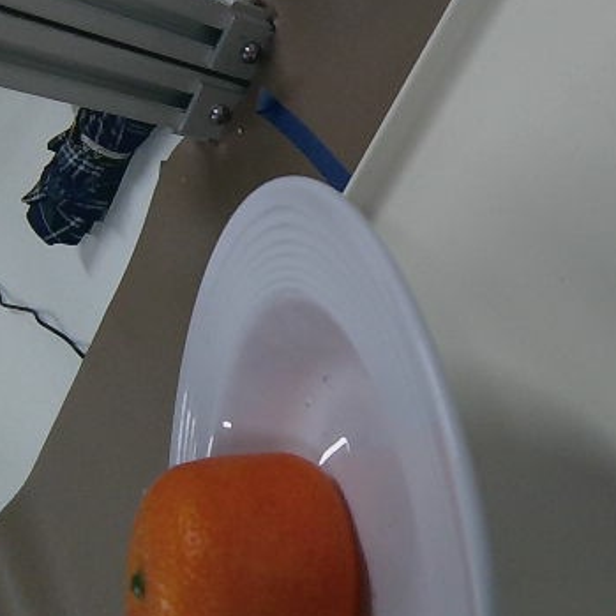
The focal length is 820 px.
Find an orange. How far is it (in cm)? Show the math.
Position in the image: (244, 555)
Edge pixels: (127, 568), (360, 568)
Apparent span = 360 - 127 = 233 px
Actual span ≈ 5.5 cm
Distance = focal length × actual span / apparent span = 820 × 5.5 / 233 = 19.4 cm
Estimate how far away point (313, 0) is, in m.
0.356
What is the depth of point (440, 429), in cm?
12.8
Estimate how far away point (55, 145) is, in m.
0.670
